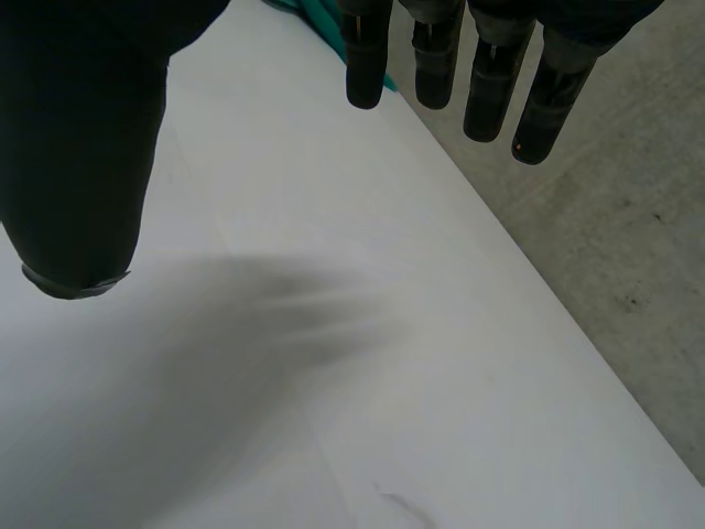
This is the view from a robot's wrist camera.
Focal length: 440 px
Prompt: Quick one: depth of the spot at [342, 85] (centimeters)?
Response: 59.4

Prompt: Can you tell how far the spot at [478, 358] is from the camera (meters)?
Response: 0.366

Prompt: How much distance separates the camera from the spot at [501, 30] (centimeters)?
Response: 11.0

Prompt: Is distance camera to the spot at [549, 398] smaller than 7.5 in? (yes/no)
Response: no

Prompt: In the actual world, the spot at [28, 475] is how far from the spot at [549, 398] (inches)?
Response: 15.9

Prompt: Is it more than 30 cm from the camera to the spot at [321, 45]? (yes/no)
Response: yes

